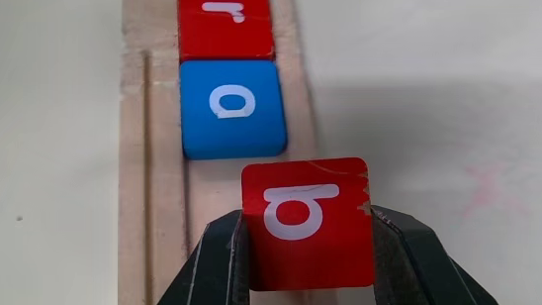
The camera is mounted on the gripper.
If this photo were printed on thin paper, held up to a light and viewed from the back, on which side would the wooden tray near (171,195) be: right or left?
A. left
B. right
B
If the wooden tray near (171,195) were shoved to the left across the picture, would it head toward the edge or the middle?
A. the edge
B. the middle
A
